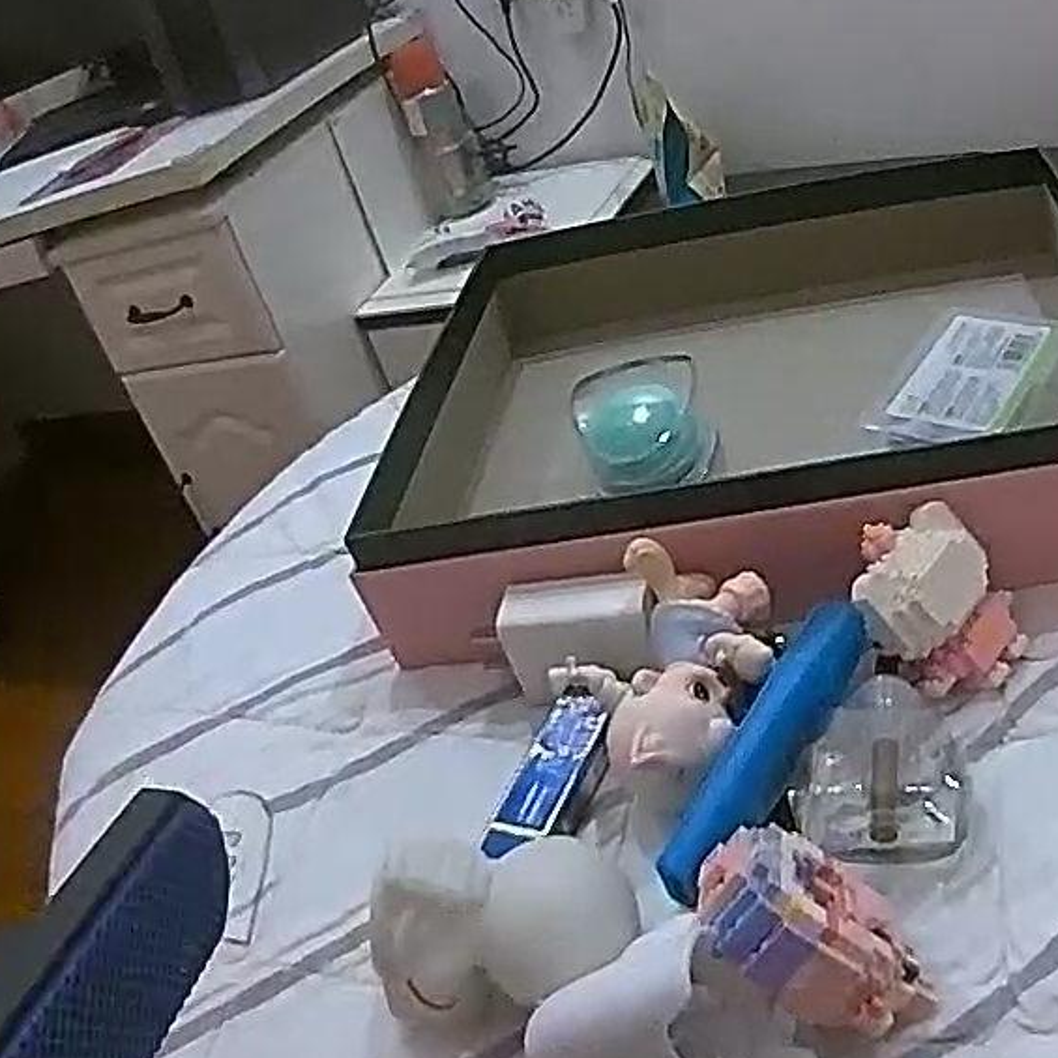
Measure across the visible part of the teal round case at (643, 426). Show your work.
True size ≈ 4.6 cm
Edges: (581, 446), (698, 410)
Size in pixels = √((698 − 581)² + (446 − 410)²) = 122 px
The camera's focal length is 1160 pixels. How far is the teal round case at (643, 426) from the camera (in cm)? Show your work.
Depth = focal length × true size / size in pixels = 1160 × 4.6 / 122 = 43.7 cm
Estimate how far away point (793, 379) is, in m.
0.495
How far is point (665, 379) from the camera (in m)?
0.520
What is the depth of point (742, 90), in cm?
150.1
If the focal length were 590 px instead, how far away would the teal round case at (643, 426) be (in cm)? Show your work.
Depth = focal length × true size / size in pixels = 590 × 4.6 / 122 = 22.2 cm
